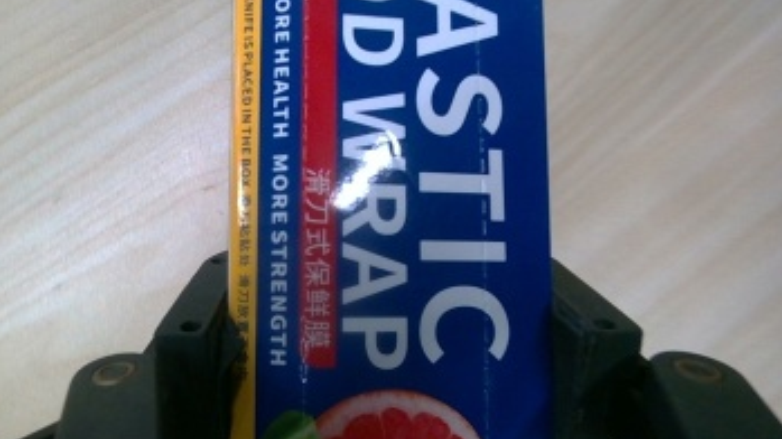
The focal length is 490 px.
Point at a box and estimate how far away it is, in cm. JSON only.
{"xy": [391, 296], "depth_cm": 8.0}
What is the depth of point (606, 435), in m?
0.08
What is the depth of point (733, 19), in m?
0.18
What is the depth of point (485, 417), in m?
0.08
